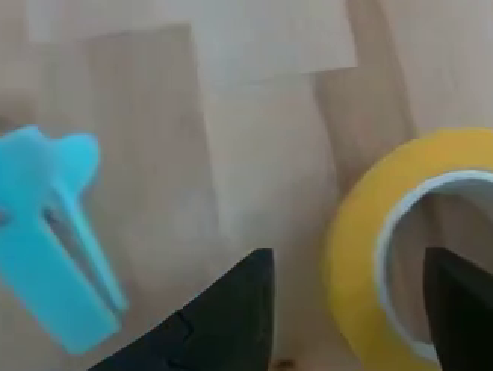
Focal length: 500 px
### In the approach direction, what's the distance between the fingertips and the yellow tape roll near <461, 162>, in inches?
0.6 in

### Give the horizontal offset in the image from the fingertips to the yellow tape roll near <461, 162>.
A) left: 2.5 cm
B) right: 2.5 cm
B)

